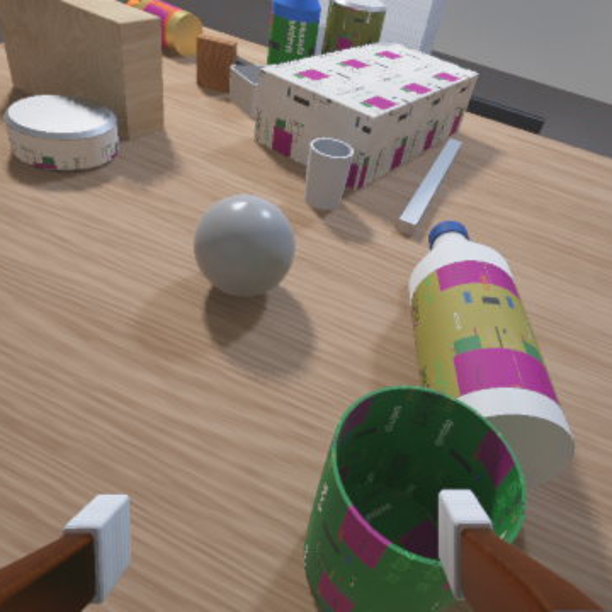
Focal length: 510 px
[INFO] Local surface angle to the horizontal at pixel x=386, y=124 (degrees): 90°
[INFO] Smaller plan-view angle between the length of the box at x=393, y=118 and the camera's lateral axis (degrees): 53°
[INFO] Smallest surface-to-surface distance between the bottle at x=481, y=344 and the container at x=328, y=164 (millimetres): 98 mm
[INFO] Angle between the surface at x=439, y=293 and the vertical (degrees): 39°
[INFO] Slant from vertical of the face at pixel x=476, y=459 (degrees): 0°
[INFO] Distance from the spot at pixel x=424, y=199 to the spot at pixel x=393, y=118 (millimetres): 83 mm
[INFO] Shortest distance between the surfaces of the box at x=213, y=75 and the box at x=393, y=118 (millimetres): 104 mm
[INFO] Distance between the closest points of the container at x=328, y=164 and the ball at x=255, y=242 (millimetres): 96 mm
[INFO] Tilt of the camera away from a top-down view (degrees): 49°
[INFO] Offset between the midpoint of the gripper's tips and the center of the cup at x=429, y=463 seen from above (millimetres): 66 mm
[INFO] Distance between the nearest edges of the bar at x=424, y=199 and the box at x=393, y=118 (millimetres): 13 mm
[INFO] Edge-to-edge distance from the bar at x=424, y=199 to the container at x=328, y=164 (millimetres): 57 mm
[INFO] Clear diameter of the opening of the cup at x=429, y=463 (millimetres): 68 mm
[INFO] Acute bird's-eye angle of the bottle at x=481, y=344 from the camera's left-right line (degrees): 85°
